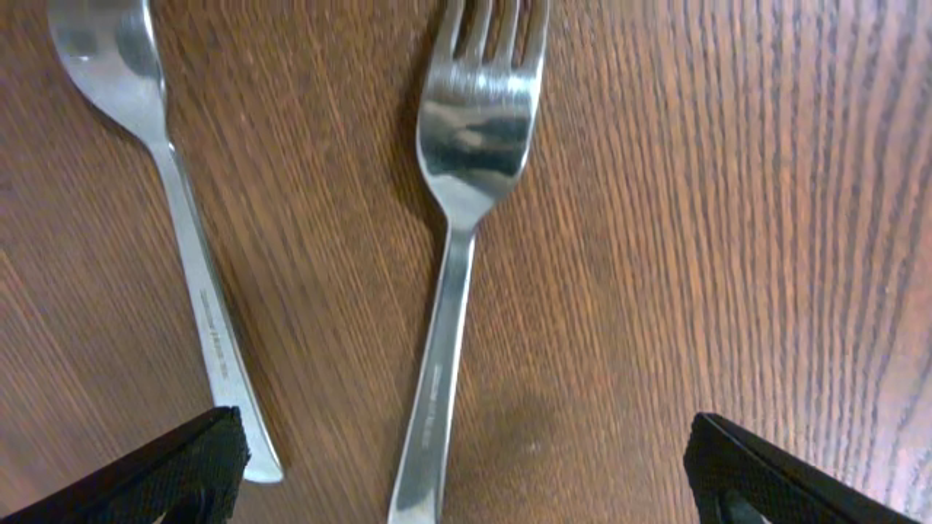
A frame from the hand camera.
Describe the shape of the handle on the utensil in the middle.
Long, narrow and nearly straight
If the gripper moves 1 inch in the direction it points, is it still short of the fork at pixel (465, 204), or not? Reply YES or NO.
YES
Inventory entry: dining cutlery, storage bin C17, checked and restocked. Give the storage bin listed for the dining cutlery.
The dining cutlery is listed in storage bin C17.
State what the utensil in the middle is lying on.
It is lying on a brown wood-grain surface.
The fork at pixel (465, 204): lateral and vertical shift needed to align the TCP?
The gripper is lined up with the fork at pixel (465, 204) once it moves 0.0 inches to the right and 1.3 inches up.
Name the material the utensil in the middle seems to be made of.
Shiny metal
